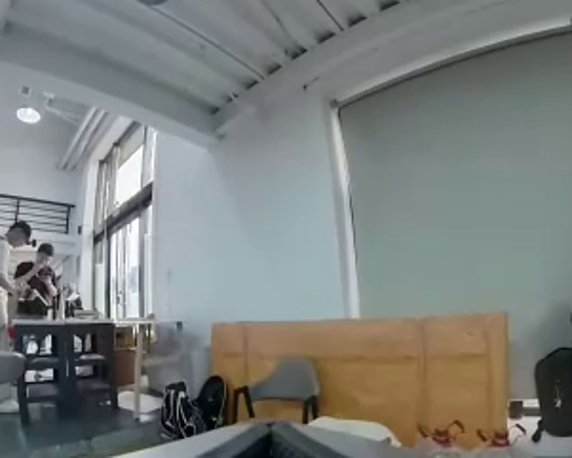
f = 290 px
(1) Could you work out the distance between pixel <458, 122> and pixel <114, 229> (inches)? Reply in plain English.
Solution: Between pixel <458, 122> and pixel <114, 229>, the distance is 223.9 in.
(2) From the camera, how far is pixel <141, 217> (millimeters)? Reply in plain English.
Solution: Seen from the camera, pixel <141, 217> lies at a depth of 4440 mm.
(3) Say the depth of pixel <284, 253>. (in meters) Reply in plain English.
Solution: The estimated depth of pixel <284, 253> from the camera is 2.025 m.
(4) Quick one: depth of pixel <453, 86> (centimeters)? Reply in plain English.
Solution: The camera sees pixel <453, 86> at a depth of 167.4 cm.
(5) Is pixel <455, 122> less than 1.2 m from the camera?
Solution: no
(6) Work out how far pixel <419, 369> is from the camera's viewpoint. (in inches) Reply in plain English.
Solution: Pixel <419, 369> lies at roughly 49.8 in from the camera.
